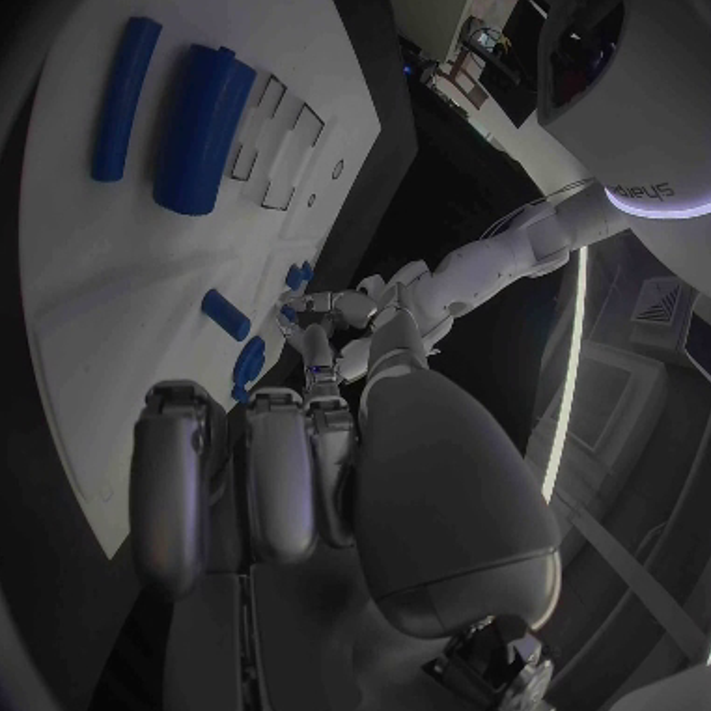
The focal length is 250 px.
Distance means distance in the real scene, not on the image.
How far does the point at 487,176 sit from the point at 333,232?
140.6cm

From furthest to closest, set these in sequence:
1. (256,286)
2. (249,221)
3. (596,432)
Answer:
(596,432) → (256,286) → (249,221)

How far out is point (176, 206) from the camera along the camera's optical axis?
8.9 centimetres

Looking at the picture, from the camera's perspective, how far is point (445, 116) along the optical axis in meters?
1.30

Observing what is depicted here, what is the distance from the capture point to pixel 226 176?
0.13 meters

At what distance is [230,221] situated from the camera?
164 millimetres

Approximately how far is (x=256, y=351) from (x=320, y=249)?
0.17 m

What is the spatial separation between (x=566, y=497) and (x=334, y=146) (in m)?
2.57

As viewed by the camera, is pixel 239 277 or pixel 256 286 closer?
pixel 239 277

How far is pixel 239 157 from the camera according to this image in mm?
126

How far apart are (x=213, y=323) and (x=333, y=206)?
21.5 centimetres

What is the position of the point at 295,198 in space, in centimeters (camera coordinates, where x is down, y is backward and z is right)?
(-12.5, -23.2, -6.0)

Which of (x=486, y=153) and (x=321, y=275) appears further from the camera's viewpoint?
(x=486, y=153)

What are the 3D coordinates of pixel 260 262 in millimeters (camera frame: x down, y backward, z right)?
(-75, -237, -95)

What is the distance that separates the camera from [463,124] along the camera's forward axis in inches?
51.39

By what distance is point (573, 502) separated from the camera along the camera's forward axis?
1483mm

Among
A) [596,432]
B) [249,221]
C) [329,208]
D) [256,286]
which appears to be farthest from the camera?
[596,432]

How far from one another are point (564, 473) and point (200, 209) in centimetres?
270.3

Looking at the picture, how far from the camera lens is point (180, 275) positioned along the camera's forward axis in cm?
13.2

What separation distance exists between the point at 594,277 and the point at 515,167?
2.10 metres

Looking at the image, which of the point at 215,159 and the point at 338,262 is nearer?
the point at 215,159

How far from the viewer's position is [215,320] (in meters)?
0.17

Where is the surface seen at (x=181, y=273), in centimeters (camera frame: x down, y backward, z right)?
(-4.3, -13.4, -10.8)
